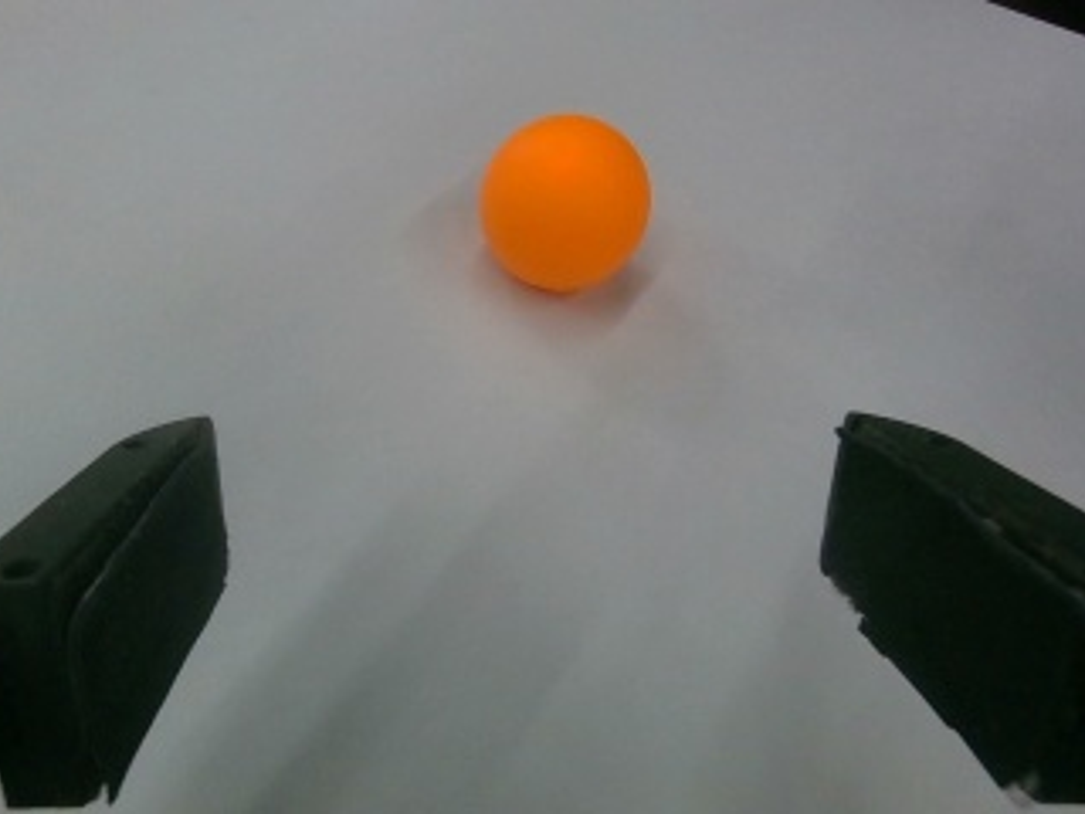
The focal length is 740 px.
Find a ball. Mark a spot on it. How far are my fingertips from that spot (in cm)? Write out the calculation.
Where the fingertips would meet: pixel (514, 456), depth ~ 11.4 cm
Ball: pixel (571, 201), depth ~ 15.7 cm
Forward = object depth - fingertip depth = 15.7 - 11.4 = 4.3 cm
Right of the fingertips ~ 1.6 cm
Down from the fingertips ~ -5.1 cm
Distance = sqrt(forward**2 + right**2 + down**2) = sqrt(4.3**2 + 1.6**2 + (-5.1)**2) = 6.9 cm
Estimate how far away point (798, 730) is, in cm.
12.7
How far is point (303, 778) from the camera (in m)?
0.12
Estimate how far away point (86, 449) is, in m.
0.15
